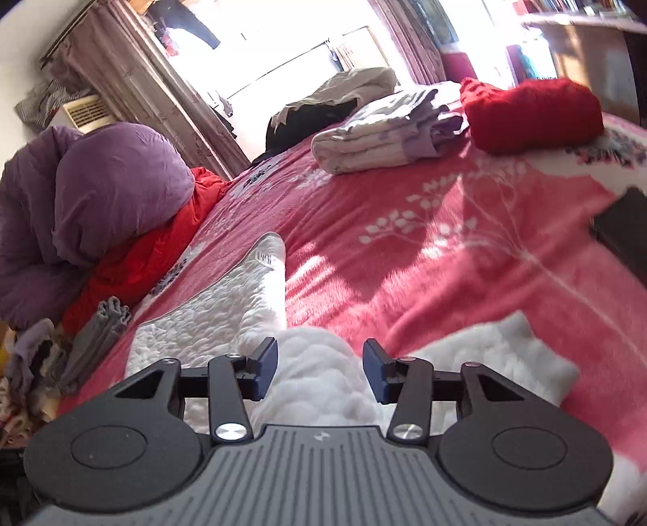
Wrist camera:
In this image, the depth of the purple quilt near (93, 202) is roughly 21.8in.
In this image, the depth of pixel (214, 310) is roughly 14.0in.
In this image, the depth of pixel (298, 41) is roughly 101.3in.
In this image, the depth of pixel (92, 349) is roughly 19.6in.
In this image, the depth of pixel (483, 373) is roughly 3.1in.
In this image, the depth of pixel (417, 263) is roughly 10.2in.
